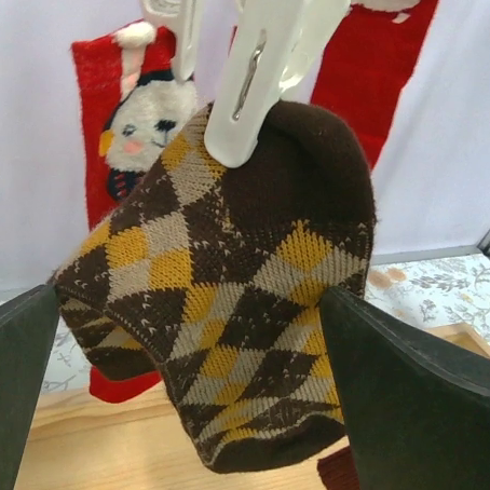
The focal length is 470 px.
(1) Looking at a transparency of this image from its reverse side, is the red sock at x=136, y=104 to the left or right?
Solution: right
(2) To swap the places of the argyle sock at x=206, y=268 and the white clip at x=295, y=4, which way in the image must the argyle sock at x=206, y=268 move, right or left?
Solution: right
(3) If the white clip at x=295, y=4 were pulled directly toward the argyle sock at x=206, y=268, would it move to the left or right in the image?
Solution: left
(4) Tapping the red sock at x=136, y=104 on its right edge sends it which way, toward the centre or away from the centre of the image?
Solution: away from the centre
